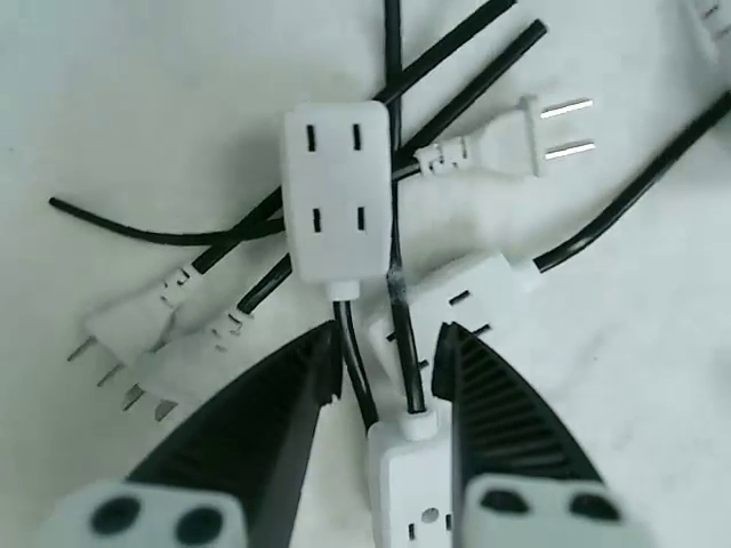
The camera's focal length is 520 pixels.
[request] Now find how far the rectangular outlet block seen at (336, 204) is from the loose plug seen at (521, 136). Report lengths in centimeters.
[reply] 6.3cm
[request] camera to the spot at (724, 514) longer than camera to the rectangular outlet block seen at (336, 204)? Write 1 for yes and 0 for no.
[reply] 1
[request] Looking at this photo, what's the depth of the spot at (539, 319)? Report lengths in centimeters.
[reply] 17.8cm
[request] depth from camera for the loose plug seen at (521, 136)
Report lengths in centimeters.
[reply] 15.9cm
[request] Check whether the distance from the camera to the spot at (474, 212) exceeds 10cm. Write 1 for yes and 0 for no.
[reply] 1
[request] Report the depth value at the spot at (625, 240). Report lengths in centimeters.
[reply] 17.4cm
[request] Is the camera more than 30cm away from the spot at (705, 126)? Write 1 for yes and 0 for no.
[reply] 0
